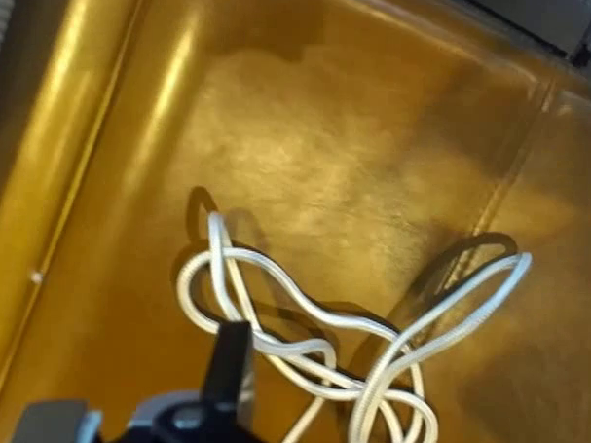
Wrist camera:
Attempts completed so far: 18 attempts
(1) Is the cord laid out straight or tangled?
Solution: The cord is loosely tangled.
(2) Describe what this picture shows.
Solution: A white cord lies on a shiny golden-brown surface with seams, with dark gripper parts visible at the bottom left.
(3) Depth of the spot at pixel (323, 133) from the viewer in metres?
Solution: 0.398m
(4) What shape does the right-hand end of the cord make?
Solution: A long, narrow loop
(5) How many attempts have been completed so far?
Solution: 18 attempts have been completed so far.
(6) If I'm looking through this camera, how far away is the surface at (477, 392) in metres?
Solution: 0.416m
